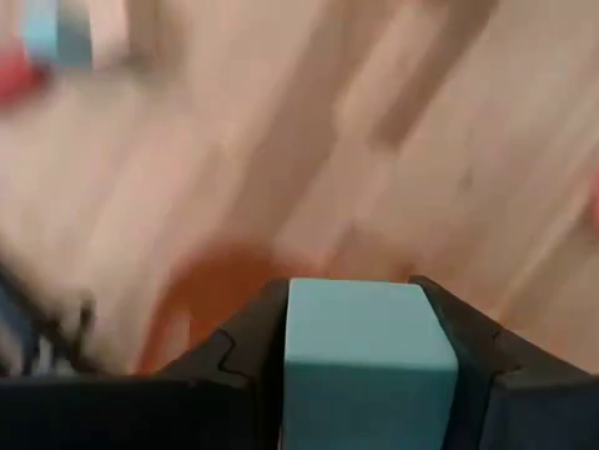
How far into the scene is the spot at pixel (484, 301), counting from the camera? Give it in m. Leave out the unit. 0.201
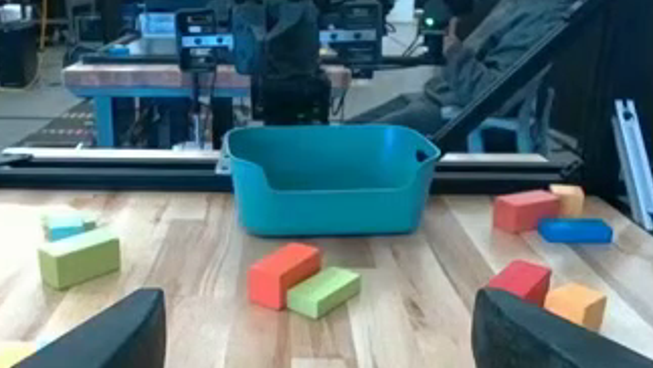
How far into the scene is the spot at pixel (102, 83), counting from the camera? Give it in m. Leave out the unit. 1.696
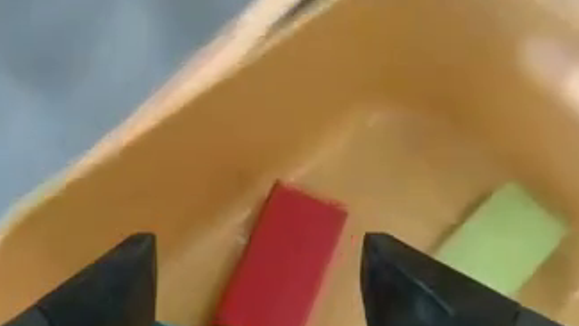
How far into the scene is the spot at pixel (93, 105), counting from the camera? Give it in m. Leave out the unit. 1.228
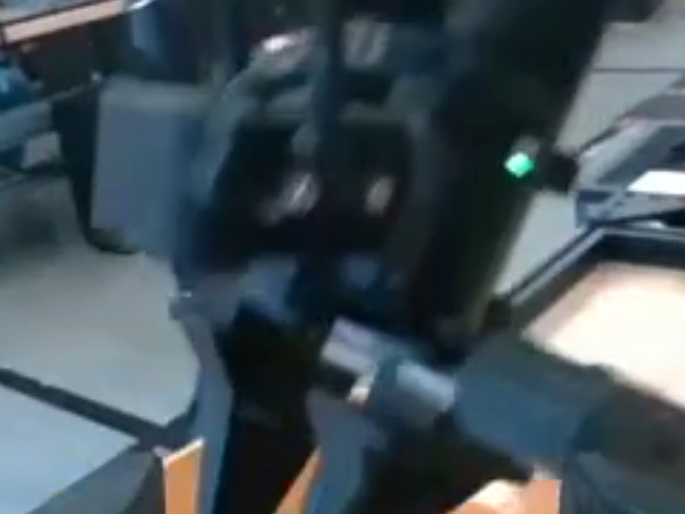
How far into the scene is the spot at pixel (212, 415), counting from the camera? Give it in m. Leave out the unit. 0.254
